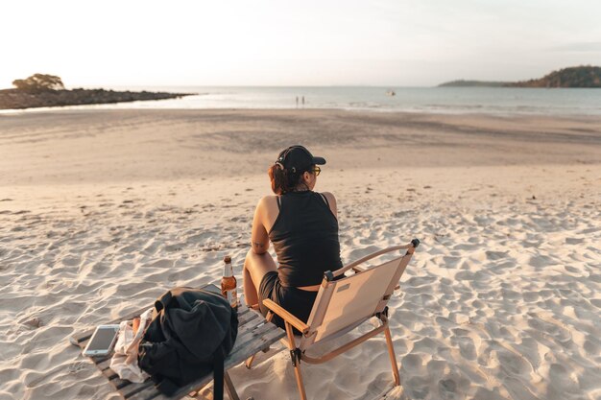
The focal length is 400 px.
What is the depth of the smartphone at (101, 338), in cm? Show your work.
Opposite edges: (83, 355), (119, 324)
True size across the line of sight ≈ 29.6 cm
Size in pixels = √((119 - 83)² + (355 - 324)²) = 48 px
Depth = focal length · true size / size in pixels = 400 · 29.6 / 48 = 246.7 cm
